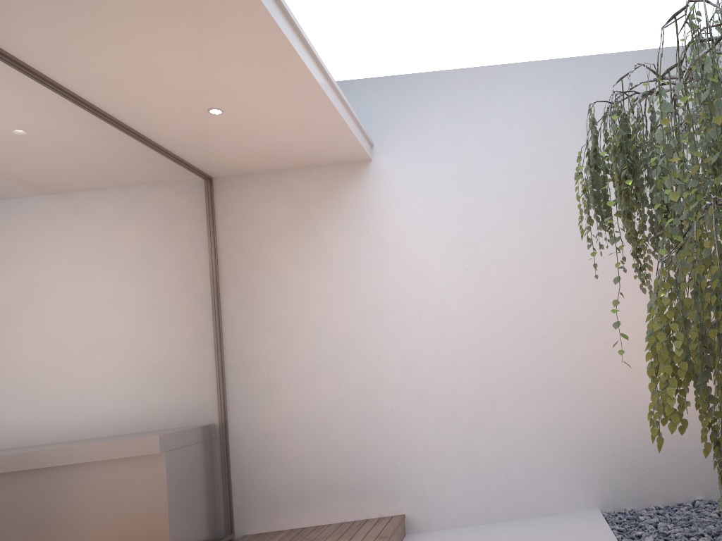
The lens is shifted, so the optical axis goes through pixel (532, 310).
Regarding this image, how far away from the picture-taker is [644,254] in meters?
2.14

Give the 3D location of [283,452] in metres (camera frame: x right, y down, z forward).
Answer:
(-1.63, 0.96, 4.00)

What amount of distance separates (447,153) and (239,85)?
59.9 inches

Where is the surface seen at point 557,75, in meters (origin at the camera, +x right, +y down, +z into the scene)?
(0.18, -1.69, 4.27)

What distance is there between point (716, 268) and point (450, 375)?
9.96 ft

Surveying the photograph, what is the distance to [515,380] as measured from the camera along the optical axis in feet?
13.4

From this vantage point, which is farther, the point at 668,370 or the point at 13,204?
the point at 13,204

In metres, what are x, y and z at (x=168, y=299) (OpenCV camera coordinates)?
(-2.10, -0.06, 3.47)

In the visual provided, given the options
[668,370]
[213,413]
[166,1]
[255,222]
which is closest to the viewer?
[668,370]

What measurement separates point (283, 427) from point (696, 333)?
3466mm

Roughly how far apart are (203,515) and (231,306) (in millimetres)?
1362

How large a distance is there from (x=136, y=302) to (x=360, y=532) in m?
1.85

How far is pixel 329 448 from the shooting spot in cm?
401

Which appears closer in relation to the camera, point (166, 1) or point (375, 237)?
point (166, 1)

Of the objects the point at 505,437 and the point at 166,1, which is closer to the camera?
the point at 166,1

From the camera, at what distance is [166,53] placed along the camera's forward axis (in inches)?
102

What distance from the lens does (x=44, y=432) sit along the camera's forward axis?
246 centimetres

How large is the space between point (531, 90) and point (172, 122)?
2272 millimetres

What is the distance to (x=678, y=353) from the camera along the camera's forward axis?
4.11 ft

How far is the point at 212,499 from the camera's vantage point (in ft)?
12.2

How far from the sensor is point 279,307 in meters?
4.08

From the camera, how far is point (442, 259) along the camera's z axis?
4136mm

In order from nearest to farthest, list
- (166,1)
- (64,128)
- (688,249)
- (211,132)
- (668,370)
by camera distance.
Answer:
(668,370) → (688,249) → (166,1) → (64,128) → (211,132)
